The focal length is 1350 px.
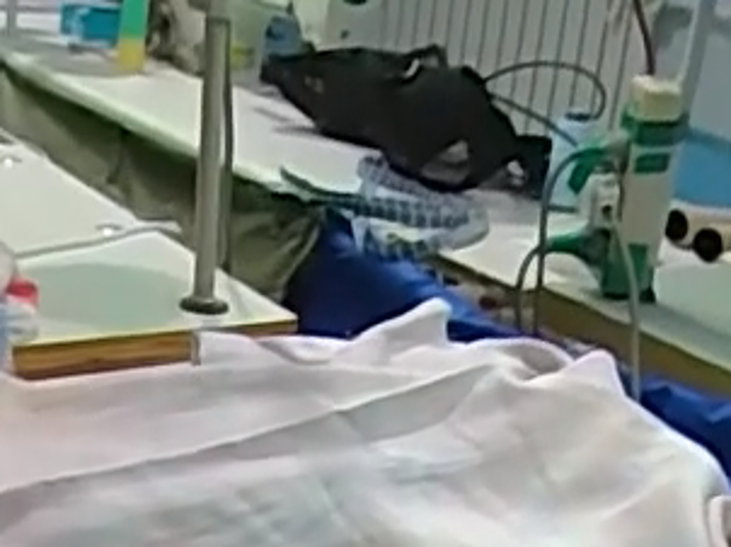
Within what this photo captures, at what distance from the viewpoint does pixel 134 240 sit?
4.065 ft

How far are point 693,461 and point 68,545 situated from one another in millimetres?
346

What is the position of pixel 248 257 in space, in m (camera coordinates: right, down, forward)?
(-0.138, -0.018, 1.613)

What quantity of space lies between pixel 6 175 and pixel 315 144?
53.6cm

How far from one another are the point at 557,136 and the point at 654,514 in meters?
0.934

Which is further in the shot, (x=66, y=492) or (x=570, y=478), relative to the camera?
(x=570, y=478)

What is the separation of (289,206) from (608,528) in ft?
3.005

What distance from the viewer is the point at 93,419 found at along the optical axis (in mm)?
785

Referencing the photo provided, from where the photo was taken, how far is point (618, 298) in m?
1.185

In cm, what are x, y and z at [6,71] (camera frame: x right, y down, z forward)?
(-58.1, -32.5, 224.0)

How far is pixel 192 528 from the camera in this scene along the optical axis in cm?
66.9

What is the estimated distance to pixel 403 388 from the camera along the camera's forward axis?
786mm

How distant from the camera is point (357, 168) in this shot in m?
1.734

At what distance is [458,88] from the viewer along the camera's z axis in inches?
64.39

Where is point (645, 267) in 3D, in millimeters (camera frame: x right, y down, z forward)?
(252, -5, 1213)

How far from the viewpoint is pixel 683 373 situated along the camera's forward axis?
113.0 cm

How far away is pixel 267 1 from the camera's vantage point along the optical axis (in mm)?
2165

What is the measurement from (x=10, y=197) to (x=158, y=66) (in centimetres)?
101.7

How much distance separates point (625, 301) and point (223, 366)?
1.562 feet
